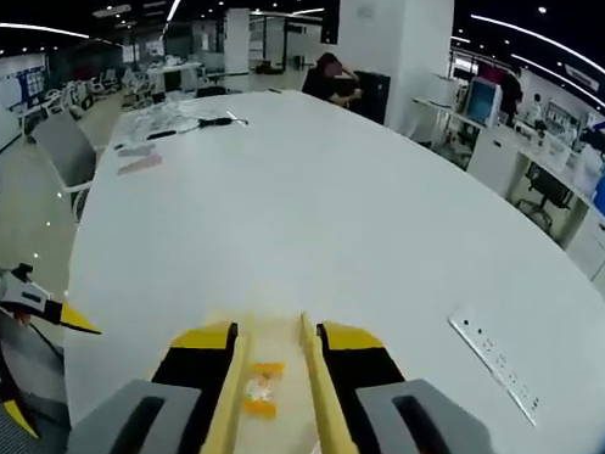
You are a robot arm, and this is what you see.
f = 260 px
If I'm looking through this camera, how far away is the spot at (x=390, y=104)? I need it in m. I'd say 2.429m.
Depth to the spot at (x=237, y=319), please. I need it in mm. The camera is 307mm from the spot at (x=237, y=319).
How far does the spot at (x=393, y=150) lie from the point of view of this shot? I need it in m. It's 0.875m away.
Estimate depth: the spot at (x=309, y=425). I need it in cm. 23.0cm from the camera.
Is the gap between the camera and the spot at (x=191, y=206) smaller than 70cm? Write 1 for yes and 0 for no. 1
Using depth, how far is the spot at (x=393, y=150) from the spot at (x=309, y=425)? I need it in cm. Roughly 88.0cm in a straight line.
